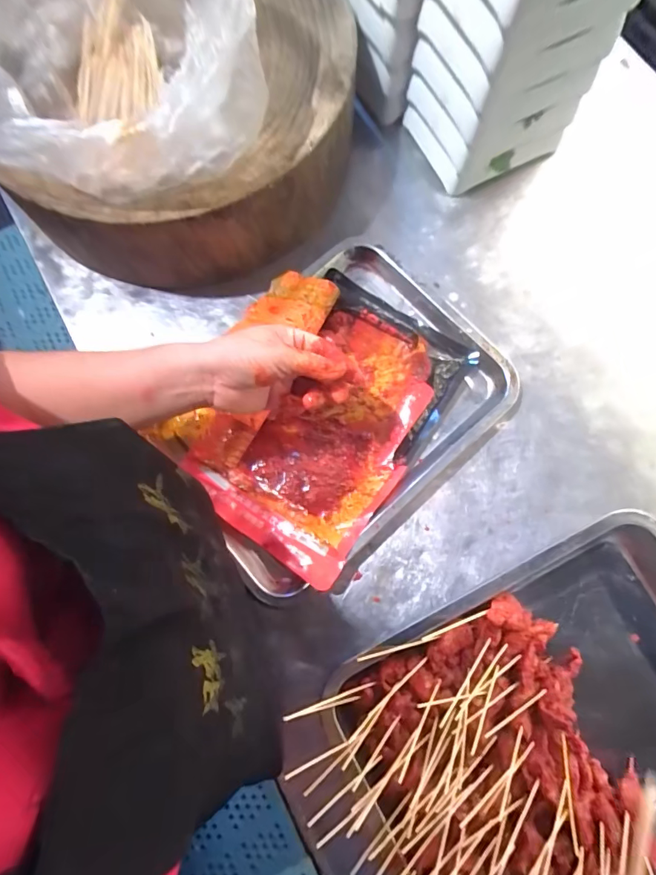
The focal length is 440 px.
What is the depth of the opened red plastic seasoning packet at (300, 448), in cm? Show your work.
Edge pixels: (381, 321), (227, 523)
Actual size ~ 26.1 cm
Size in the image = sqrt((381 - 227)**2 + (523 - 321)**2) = 254 px
Distance = focal length * actual size / size in the image = 440 * 26.1 / 254 = 45.2 cm
